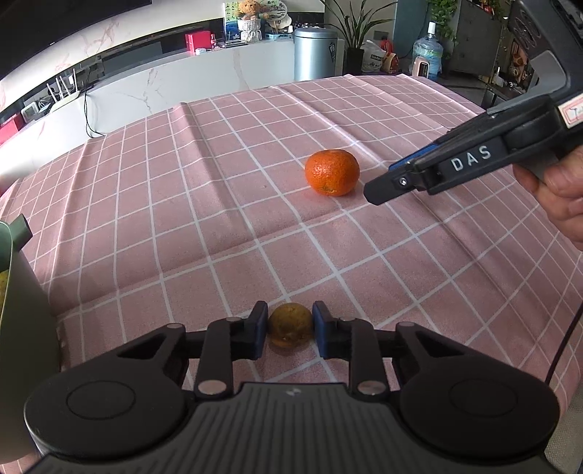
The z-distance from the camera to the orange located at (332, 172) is 0.212 m.
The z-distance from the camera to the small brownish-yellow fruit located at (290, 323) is 0.140 m.
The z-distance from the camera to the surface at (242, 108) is 0.370 m.
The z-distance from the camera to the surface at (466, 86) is 2.026 m.
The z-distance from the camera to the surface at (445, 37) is 1.712 m.
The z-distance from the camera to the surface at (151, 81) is 1.128 m.
